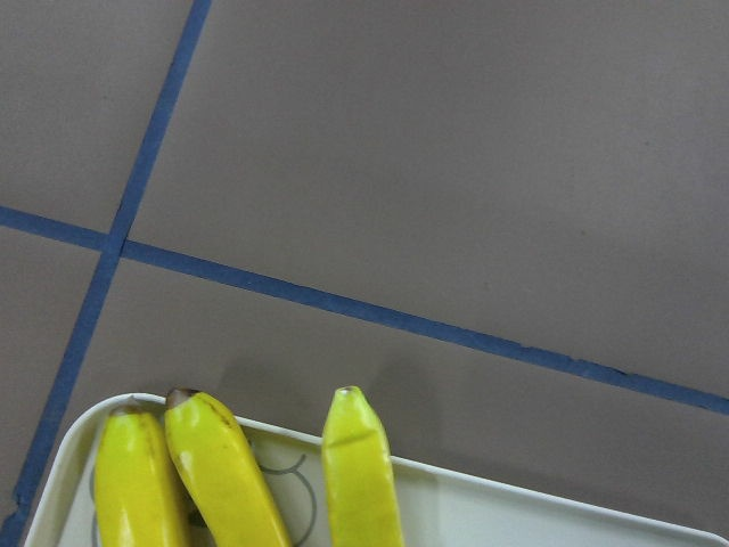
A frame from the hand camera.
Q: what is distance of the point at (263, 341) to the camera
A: 28.5cm.
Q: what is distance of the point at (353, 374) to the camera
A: 28.9cm.
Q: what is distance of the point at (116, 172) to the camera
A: 28.9cm.
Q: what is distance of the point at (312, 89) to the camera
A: 31.4cm.
